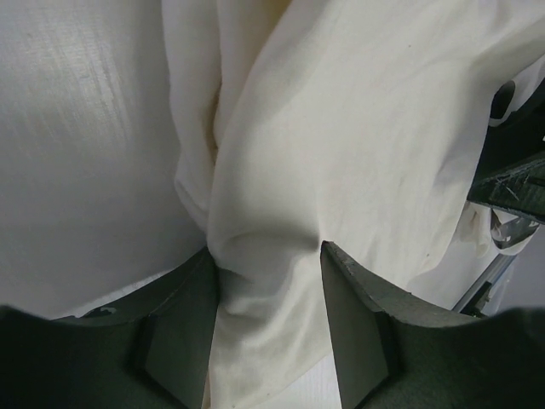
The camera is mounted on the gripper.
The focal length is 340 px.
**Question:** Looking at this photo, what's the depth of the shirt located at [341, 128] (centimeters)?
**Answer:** 14.5 centimeters.

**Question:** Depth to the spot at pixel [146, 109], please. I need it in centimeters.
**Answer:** 10.8 centimeters.

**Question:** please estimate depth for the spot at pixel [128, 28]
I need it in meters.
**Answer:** 0.096 meters.

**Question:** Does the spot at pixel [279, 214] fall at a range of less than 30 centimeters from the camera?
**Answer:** Yep.

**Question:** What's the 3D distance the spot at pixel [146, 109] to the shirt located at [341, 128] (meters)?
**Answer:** 0.079 meters.

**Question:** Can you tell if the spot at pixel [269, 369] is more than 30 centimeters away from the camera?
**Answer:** Nope.

